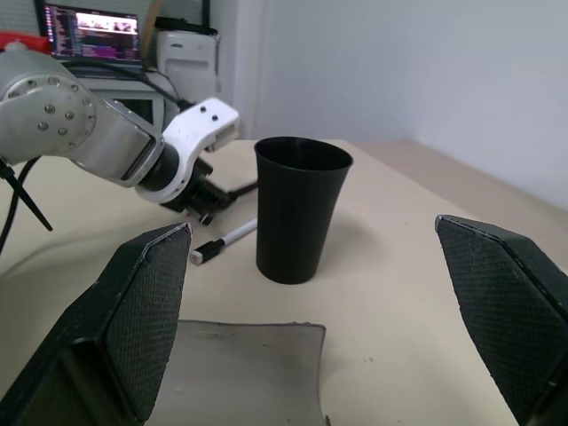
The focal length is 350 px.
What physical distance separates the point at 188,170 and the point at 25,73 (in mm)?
139

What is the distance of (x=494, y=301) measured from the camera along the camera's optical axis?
0.074 metres

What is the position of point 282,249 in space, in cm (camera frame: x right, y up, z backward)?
(0.3, -3.1, -29.5)

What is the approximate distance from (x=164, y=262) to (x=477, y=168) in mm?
734

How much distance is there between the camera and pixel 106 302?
61 millimetres

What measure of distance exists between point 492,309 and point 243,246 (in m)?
0.292

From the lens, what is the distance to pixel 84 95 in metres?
0.233

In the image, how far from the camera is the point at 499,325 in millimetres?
73

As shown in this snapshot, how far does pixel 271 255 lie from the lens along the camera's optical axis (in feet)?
0.995

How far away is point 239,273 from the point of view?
1.046 ft

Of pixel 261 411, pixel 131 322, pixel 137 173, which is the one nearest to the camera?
pixel 131 322

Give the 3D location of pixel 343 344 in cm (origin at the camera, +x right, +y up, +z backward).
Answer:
(4.7, -9.7, -25.6)

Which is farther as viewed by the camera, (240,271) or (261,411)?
(240,271)

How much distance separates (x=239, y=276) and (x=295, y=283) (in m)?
0.051

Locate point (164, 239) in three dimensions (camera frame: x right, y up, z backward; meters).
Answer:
(-0.027, -0.006, -0.083)

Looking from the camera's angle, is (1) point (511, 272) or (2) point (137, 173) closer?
(1) point (511, 272)

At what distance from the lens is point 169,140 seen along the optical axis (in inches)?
12.60

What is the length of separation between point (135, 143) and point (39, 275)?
0.449 feet

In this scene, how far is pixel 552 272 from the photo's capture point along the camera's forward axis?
6.5cm

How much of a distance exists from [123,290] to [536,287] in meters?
0.076

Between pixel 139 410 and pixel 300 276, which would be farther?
pixel 300 276

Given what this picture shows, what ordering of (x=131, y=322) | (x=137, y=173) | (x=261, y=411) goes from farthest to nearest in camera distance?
(x=137, y=173) → (x=261, y=411) → (x=131, y=322)

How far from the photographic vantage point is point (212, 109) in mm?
337
